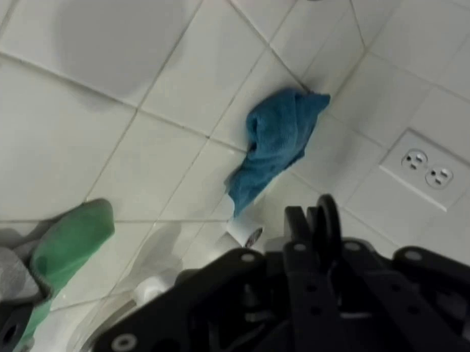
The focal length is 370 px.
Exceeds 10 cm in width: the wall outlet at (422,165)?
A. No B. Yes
A
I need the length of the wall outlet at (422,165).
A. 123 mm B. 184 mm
A
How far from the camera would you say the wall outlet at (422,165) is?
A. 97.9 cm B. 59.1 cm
B
